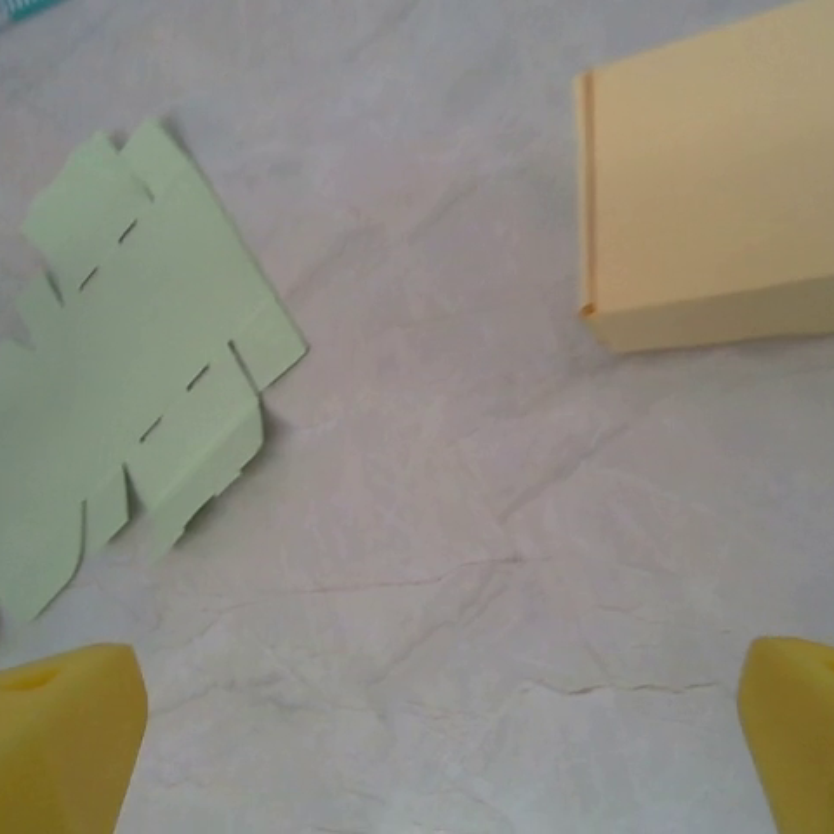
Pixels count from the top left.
For alignment with the green sheet at column 160, row 329, would you move the gripper left or right? -> Left.
Along the approach direction, how far must the gripper still advance to reach the green sheet at column 160, row 329? Give it in mm. -> About 330 mm.
